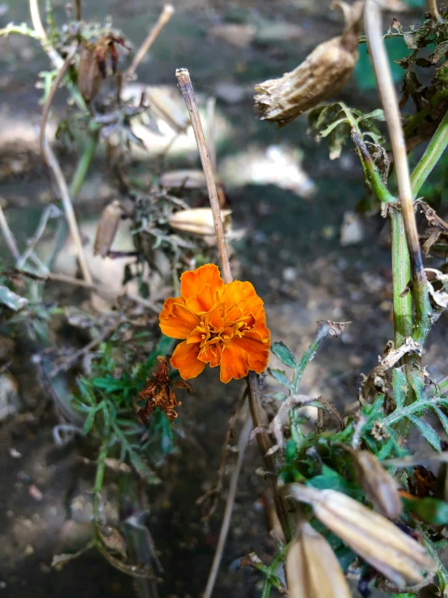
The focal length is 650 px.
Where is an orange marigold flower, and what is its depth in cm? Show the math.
Position in the image: (216, 325)
Endpoints: (180, 277), (257, 373)
Size in pixels = sqrt((257 - 180)**2 + (373 - 277)**2) = 123 px
True size ~ 4.3 cm
Depth = focal length * true size / size in pixels = 650 * 4.3 / 123 = 22.7 cm
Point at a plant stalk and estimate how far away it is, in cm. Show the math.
Position in the image: (227, 279)
Endpoints: (182, 69), (285, 538)
Size in pixels = sqrt((285 - 182)**2 + (538 - 69)**2) = 480 px
True size ~ 17.0 cm
Depth = focal length * true size / size in pixels = 650 * 17.0 / 480 = 23.0 cm
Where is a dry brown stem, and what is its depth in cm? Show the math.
Position in the image: (59, 171)
Endpoints: (70, 48), (86, 282)
Size in pixels = sqrt((86 - 70)**2 + (282 - 48)**2) = 235 px
True size ~ 12.2 cm
Depth = focal length * true size / size in pixels = 650 * 12.2 / 235 = 33.7 cm
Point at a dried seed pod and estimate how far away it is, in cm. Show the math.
Position in the image: (367, 534)
Endpoints: (289, 484), (422, 576)
Size in pixels = sqrt((422 - 289)**2 + (576 - 484)**2) = 162 px
True size ~ 4.3 cm
Depth = focal length * true size / size in pixels = 650 * 4.3 / 162 = 17.3 cm
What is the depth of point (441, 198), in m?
0.314
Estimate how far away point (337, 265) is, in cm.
46.6
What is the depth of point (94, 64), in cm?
28.7
